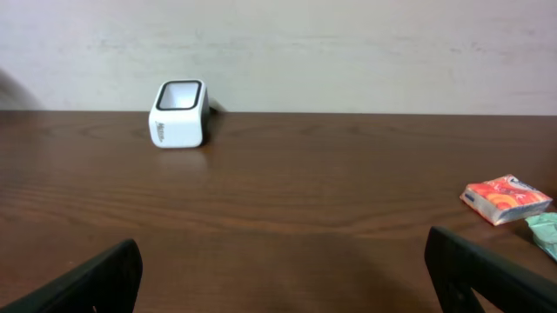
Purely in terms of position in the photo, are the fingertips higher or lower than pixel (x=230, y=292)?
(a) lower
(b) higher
b
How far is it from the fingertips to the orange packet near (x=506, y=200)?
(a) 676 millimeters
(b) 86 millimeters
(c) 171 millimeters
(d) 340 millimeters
d
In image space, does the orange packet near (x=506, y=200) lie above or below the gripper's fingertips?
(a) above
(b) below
a
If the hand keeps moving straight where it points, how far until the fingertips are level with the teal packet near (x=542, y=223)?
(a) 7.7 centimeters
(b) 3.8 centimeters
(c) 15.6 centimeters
c
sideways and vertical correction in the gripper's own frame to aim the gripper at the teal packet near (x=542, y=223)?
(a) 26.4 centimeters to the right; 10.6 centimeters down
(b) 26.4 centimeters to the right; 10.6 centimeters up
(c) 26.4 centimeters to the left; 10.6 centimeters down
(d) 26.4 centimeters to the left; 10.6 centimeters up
a
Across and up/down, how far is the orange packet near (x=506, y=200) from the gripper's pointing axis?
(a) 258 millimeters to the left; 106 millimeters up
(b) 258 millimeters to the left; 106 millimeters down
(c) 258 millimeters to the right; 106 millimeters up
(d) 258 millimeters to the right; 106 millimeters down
d
